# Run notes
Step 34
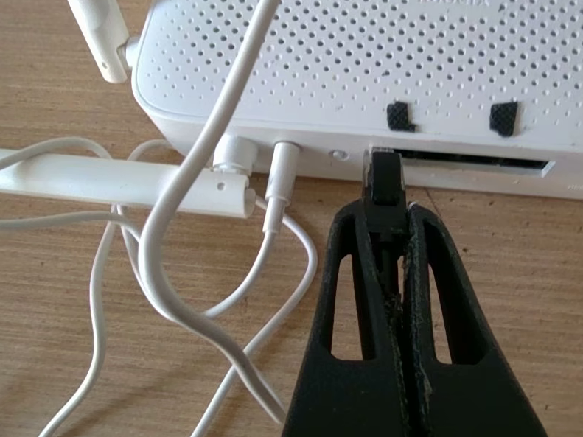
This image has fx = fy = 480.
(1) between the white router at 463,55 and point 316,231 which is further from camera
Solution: Point 316,231.
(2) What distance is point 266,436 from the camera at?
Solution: Around 162 millimetres.
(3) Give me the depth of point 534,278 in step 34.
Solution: Around 165 millimetres.
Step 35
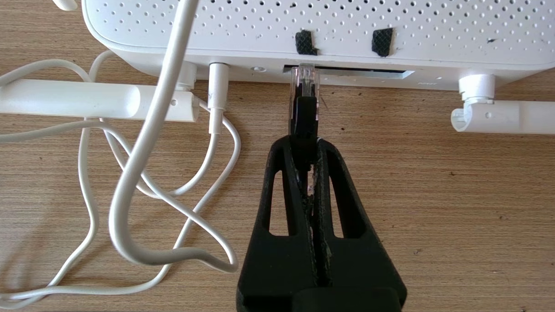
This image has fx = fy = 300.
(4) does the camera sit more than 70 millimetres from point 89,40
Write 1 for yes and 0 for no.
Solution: 1
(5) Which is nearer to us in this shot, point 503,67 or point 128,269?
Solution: Point 503,67.
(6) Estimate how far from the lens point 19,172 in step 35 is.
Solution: Around 157 millimetres.
